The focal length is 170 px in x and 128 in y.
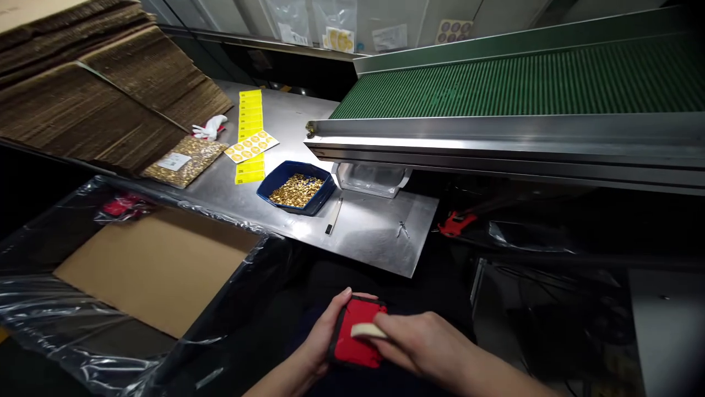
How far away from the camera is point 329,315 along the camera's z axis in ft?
0.881

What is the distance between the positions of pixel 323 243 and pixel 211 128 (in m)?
0.665

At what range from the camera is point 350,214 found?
1.623ft

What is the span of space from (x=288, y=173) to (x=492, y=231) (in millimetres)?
740

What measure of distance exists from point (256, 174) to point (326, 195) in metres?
0.259

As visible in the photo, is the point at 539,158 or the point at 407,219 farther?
the point at 407,219

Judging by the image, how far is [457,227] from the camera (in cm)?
53.8

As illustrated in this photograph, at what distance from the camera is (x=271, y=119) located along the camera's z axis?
0.669 m

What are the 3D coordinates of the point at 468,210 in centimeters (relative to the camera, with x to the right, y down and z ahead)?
(34.4, 5.1, 55.2)

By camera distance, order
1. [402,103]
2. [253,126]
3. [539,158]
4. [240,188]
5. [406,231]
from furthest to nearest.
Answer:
[253,126]
[240,188]
[406,231]
[402,103]
[539,158]

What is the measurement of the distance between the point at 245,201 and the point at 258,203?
0.042 metres

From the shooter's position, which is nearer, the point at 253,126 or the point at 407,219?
the point at 407,219

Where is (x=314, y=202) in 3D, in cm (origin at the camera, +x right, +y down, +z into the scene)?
(-11.4, 1.3, 44.5)

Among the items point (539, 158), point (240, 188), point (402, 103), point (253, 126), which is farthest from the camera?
point (253, 126)

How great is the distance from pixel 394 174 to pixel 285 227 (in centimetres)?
37.5

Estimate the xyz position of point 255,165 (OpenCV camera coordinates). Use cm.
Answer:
(-34.1, -14.1, 57.0)

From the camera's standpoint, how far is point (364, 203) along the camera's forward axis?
20.01 inches

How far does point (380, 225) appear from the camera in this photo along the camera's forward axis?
1.561 ft

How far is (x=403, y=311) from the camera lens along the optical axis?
399mm

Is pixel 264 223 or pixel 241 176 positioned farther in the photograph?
pixel 241 176

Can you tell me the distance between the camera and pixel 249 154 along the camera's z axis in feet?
1.946

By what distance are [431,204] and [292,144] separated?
532mm

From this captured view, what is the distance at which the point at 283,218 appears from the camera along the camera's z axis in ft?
1.632
